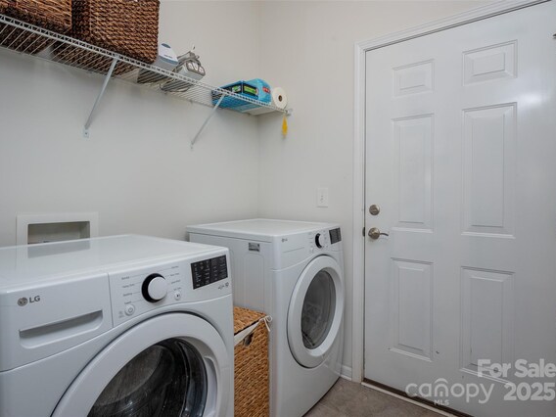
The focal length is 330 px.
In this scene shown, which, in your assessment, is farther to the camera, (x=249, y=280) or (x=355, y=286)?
(x=355, y=286)

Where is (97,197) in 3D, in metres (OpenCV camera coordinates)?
(-0.85, -0.05, 1.52)

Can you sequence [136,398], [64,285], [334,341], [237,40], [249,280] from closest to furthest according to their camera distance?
1. [64,285]
2. [136,398]
3. [249,280]
4. [334,341]
5. [237,40]

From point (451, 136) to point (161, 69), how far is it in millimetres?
1454

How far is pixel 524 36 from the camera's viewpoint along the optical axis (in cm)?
154

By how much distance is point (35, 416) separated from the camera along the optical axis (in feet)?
2.24

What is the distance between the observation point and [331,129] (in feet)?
6.87

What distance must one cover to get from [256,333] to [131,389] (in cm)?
56

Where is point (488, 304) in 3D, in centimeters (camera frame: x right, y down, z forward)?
(103, 47, 165)

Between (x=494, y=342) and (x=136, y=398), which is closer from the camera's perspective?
(x=136, y=398)

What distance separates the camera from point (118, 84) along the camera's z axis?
159cm

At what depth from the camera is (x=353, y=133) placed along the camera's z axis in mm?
1998

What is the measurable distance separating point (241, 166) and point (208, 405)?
5.08ft

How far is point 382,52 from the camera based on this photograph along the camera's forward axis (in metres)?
1.91

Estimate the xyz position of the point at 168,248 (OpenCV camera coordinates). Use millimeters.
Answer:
(-388, 141, 1151)

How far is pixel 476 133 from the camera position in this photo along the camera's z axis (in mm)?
1659

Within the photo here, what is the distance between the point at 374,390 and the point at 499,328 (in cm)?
77

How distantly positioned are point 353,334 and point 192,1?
7.25 ft

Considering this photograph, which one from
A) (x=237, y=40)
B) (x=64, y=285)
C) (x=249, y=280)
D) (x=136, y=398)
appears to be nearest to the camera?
(x=64, y=285)

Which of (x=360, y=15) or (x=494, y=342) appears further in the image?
(x=360, y=15)

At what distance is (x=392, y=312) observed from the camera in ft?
6.28

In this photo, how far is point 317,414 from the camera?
172 cm

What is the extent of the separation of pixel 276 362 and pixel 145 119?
4.50 ft
